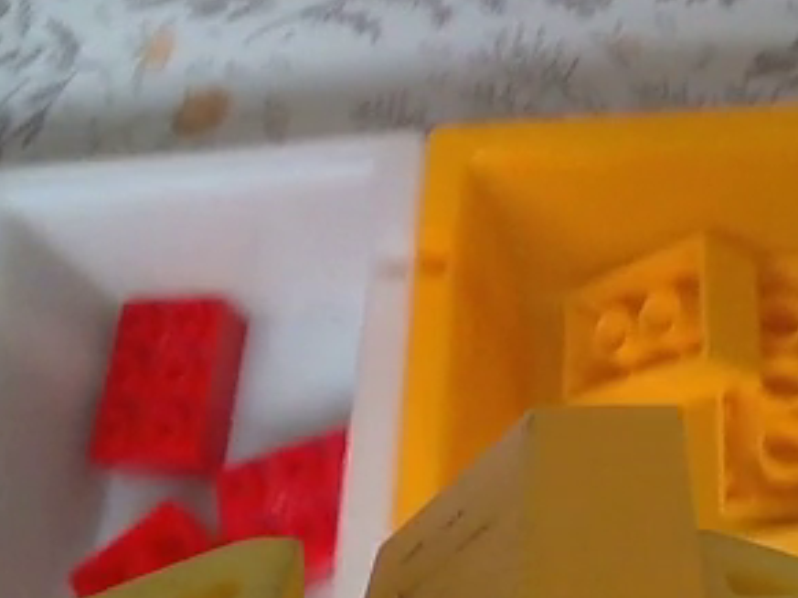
Measure the width of the red lego at [174, 349] from the image. Give it in meters. Round it.
Best guess: 0.04 metres.
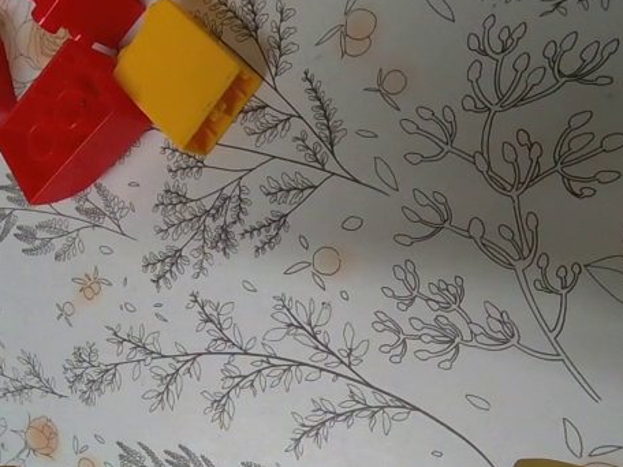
Measure the width of the orange-yellow lego at [179, 73] from the image. Give it in meters. Round it.
Best guess: 0.04 metres.
